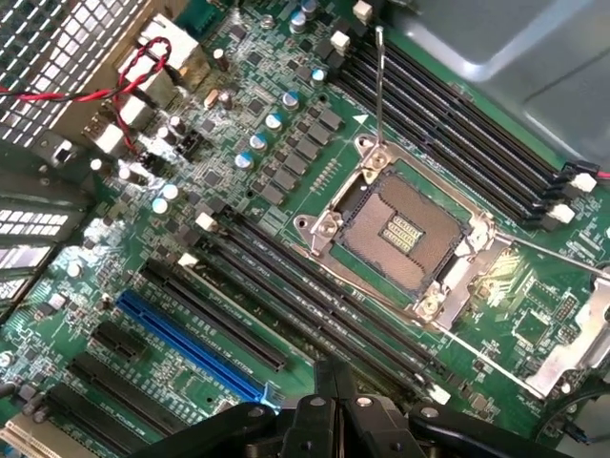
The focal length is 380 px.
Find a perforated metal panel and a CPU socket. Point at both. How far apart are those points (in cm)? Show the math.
Perforated metal panel: at (66, 47), depth ≈ 14.6 cm
CPU socket: at (404, 235), depth ≈ 20.8 cm
Gap in the image plane ≈ 16.7 cm
Depth gap = 20.8 - 14.6 = 6.2 cm
Total distance = √(gap in the image plane² + depth gap²) = √(16.7² + 6.2²) = 17.8 cm
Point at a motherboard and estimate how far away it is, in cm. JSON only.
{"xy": [285, 190], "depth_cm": 20.5}
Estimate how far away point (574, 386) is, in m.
0.21
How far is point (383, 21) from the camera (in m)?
0.21
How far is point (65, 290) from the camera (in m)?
0.20
